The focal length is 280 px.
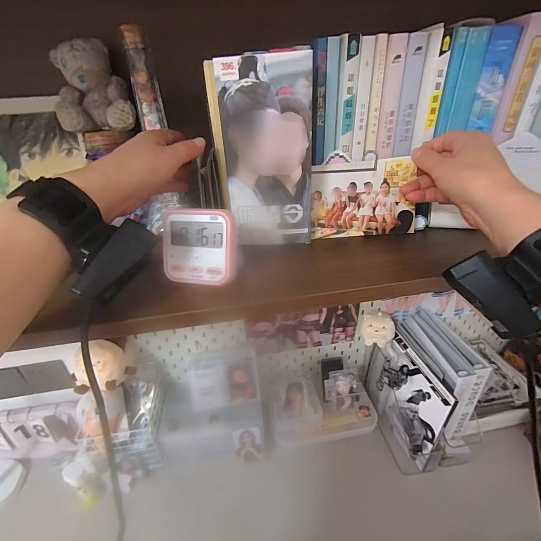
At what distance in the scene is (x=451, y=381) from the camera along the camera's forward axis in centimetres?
49.7

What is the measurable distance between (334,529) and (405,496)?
14.5 cm

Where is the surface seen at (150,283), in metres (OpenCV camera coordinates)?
(-0.125, 0.013, 0.292)

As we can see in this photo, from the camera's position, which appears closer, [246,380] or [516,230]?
[516,230]

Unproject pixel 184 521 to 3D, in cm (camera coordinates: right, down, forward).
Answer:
(-17.0, 49.5, 55.7)

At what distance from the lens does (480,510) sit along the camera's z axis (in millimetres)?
495

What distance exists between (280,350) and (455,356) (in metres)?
0.350

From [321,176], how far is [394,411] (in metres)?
0.526

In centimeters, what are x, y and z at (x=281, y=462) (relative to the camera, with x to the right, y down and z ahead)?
(2.3, 39.0, 57.6)

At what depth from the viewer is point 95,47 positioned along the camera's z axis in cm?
32.3

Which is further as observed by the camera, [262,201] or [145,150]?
[262,201]

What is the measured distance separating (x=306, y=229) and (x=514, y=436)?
0.666 m

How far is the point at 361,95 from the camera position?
0.311 meters

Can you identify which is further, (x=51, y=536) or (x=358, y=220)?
(x=51, y=536)

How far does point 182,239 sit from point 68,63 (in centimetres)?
26.5

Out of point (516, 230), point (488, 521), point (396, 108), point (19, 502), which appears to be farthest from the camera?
point (19, 502)

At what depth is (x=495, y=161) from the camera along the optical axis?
24.1cm

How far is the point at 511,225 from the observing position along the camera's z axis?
0.221m

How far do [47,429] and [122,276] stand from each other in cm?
64.3

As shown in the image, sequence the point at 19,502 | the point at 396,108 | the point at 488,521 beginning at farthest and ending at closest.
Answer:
the point at 19,502, the point at 488,521, the point at 396,108

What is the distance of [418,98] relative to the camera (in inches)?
12.56

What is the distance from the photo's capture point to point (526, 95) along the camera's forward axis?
1.086 feet

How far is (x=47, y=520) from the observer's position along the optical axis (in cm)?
52.4
